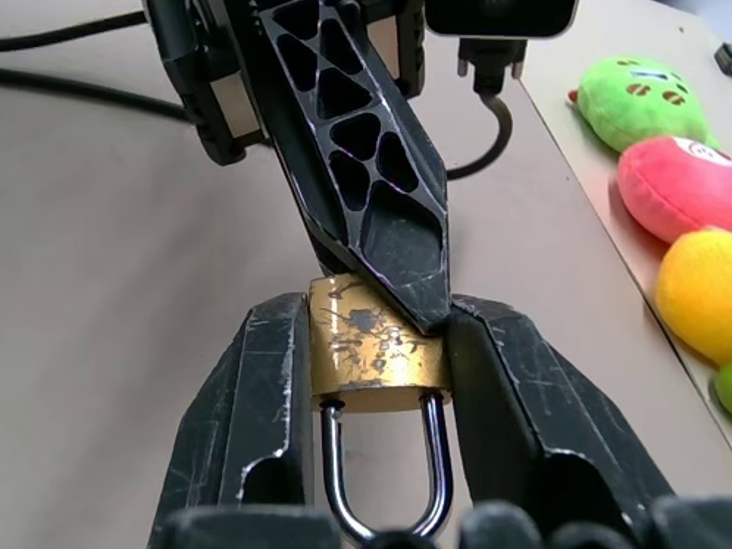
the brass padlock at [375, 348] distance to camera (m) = 0.095
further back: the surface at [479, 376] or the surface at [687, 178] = surface at [687, 178]
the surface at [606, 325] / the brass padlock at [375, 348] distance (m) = 0.226
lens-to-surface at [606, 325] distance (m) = 0.289
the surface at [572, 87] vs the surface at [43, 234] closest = surface at [43, 234]
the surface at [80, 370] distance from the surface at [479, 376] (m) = 0.141
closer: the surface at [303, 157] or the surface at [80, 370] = surface at [303, 157]
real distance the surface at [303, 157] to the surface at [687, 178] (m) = 0.282
